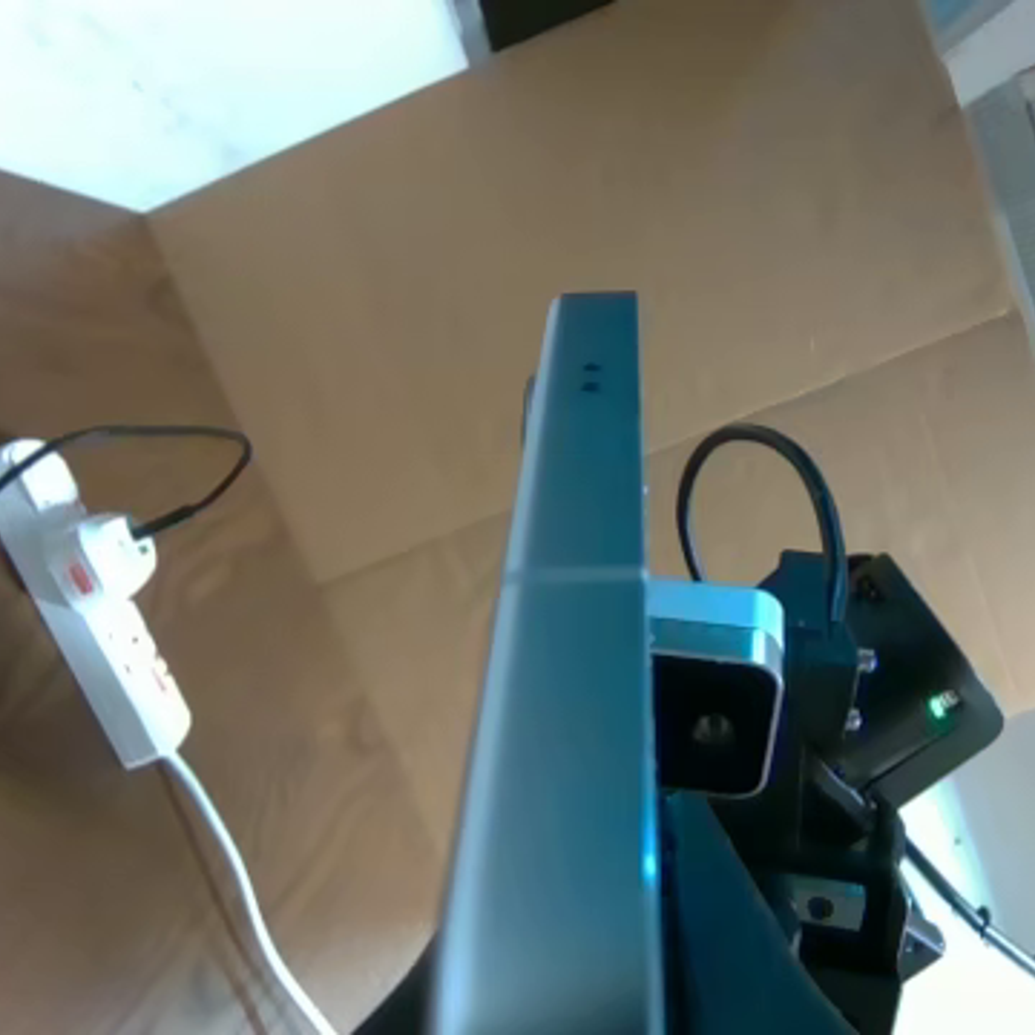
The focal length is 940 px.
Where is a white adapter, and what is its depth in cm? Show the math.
Location: (84, 562)
Opposite edges: (34, 467), (183, 739)
Apparent size = sqrt((183 - 34)**2 + (739 - 467)**2) = 310 px
Actual size ~ 18.8 cm
Depth = focal length * actual size / apparent size = 940 * 18.8 / 310 = 57.0 cm
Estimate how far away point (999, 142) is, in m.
3.26
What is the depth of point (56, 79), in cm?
59.6
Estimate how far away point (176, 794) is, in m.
0.61
